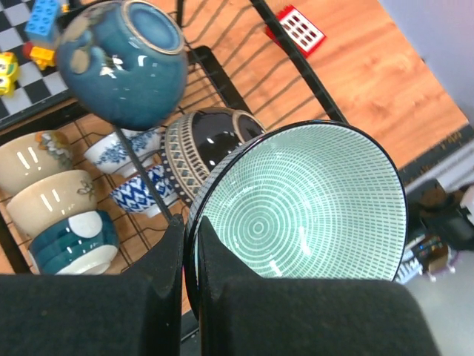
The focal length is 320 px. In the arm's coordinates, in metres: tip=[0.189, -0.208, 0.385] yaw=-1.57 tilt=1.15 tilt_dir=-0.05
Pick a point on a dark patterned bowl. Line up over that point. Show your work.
Dark patterned bowl: at (204, 136)
Going straight down, the gripper lands at: (191, 221)
Error right in the image ≈ 0.018 m
Error up in the image ≈ 0.079 m
Image right, in the arm's axes = (cos(yaw), sin(yaw)) = (cos(-1.57), sin(-1.57)) = (0.001, -1.000)
Image up, in the arm's axes = (-sin(yaw), cos(yaw)) = (1.000, 0.001)
Move = error right * image right + error up * image up = 0.018 * (0.001, -1.000) + 0.079 * (1.000, 0.001) = (0.079, -0.018) m
Goal = tip + move = (0.189, -0.208) + (0.079, -0.018) = (0.268, -0.226) m
Distance to move = sqrt(0.079^2 + (-0.018)^2) = 0.081 m
Lined up to begin with (within 0.02 m)? 0.081 >= 0.02, so no
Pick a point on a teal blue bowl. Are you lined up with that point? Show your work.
Teal blue bowl: at (75, 248)
Going straight down, the gripper lands at: (191, 221)
Error right in the image ≈ -0.108 m
Error up in the image ≈ 0.000 m
Image right, in the arm's axes = (cos(yaw), sin(yaw)) = (cos(-1.57), sin(-1.57)) = (0.001, -1.000)
Image up, in the arm's axes = (-sin(yaw), cos(yaw)) = (1.000, 0.001)
Move = error right * image right + error up * image up = -0.108 * (0.001, -1.000) + 0.000 * (1.000, 0.001) = (0.000, 0.108) m
Goal = tip + move = (0.189, -0.208) + (0.000, 0.108) = (0.189, -0.100) m
Distance to move = sqrt(0.000^2 + 0.108^2) = 0.108 m
Lined up (within 0.02 m)? 0.108 >= 0.02, so no
